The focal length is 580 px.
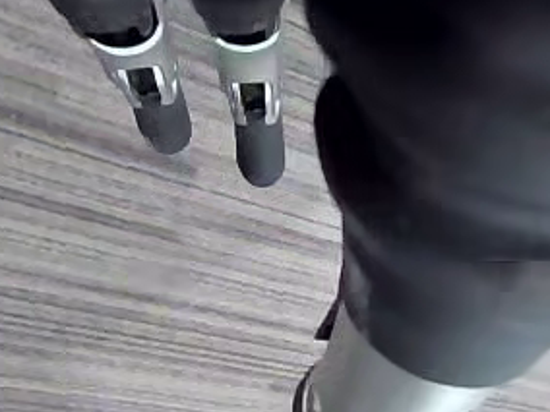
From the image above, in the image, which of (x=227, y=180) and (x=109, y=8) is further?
(x=227, y=180)

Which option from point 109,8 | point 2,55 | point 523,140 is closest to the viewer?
point 523,140

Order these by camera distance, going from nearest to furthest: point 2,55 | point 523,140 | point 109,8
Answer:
point 523,140
point 109,8
point 2,55

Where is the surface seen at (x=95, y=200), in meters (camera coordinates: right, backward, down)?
(-0.163, -0.554, -0.003)

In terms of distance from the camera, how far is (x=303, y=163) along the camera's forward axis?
2.017 ft

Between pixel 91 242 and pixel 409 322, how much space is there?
20.24 inches

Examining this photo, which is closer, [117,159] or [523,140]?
[523,140]

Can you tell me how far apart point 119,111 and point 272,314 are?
0.249 meters

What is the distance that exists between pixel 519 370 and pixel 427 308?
23 mm

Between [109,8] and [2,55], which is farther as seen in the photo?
[2,55]

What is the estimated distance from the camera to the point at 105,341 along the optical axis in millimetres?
561

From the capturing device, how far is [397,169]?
0.067 metres

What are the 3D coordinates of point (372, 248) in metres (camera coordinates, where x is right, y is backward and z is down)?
(0.013, -0.077, 0.006)

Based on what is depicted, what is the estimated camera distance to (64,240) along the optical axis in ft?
1.798

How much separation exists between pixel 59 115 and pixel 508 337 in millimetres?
510

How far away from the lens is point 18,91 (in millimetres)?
508

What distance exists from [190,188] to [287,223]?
0.106 metres

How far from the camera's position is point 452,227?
68 mm

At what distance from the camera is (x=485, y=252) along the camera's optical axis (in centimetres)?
6.8

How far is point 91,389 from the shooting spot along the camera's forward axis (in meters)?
0.558

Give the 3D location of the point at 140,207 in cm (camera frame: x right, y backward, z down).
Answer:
(-12.6, -56.7, 0.4)

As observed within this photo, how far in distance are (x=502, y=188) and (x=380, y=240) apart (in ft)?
0.059

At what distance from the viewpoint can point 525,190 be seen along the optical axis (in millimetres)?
61
